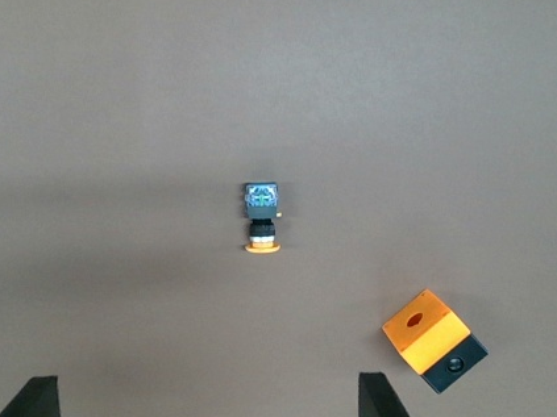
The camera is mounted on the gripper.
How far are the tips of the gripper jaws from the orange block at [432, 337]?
43.2 centimetres
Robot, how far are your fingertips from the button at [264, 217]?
40.0 centimetres
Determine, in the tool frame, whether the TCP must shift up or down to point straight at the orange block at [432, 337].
down
